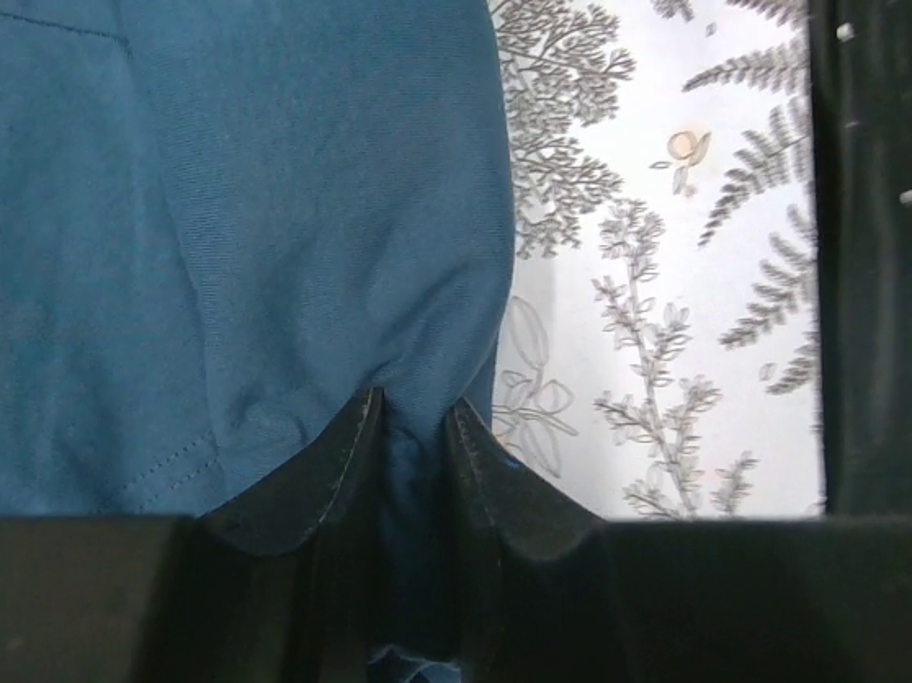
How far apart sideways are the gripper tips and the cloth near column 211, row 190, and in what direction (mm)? 48 millimetres to the left
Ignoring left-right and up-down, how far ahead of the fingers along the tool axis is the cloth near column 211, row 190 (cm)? 4 centimetres
